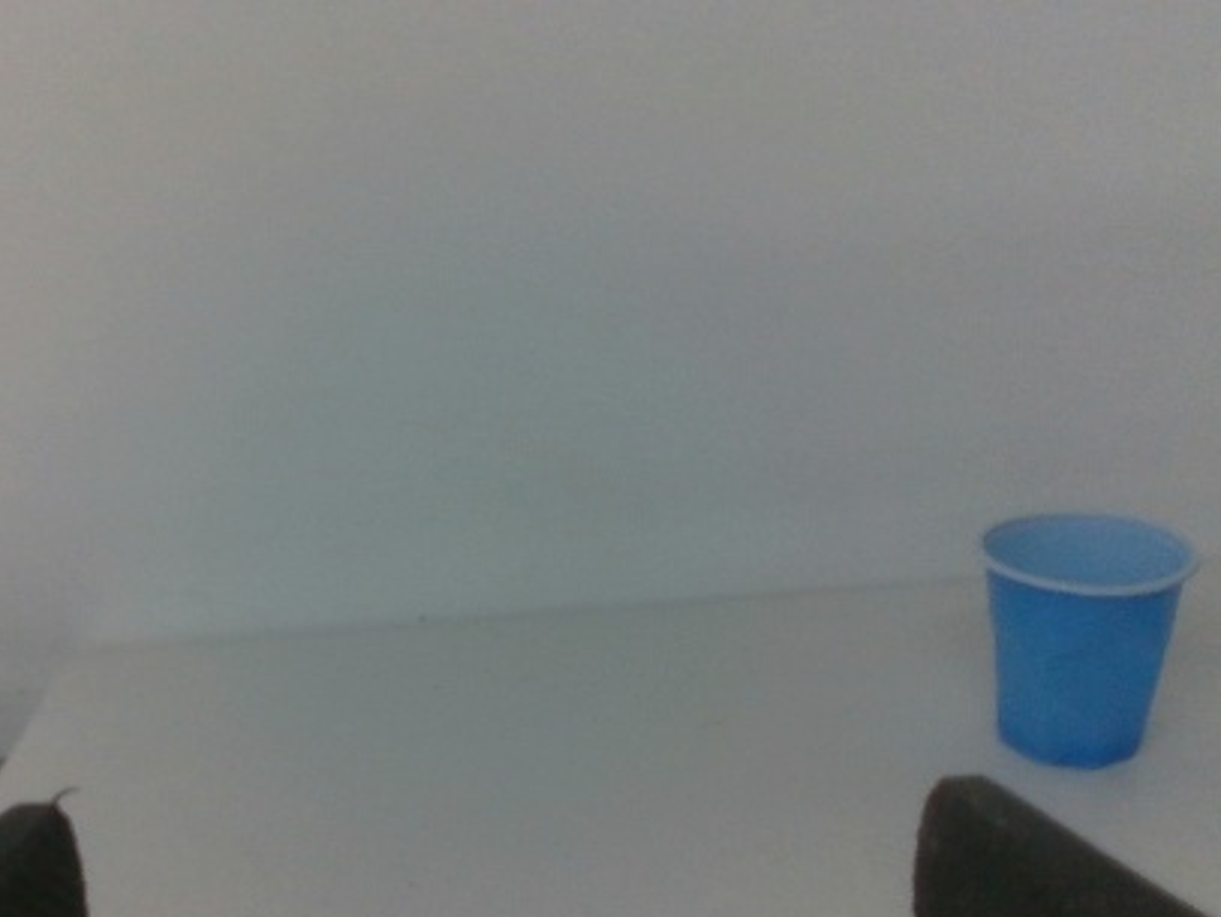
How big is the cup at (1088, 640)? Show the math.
Actual size ≈ 9.4 cm
Edges: (1088, 515), (1088, 768)
Size in pixels = 768 - 515 = 253 px
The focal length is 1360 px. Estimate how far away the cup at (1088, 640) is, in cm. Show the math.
Depth = focal length × actual size / size in pixels = 1360 × 9.4 / 253 = 50.5 cm
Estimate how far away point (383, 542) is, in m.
0.65
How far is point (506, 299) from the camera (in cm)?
60.6
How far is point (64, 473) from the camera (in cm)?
63.6
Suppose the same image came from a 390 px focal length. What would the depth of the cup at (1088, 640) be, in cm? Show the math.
Depth = focal length × actual size / size in pixels = 390 × 9.4 / 253 = 14.5 cm
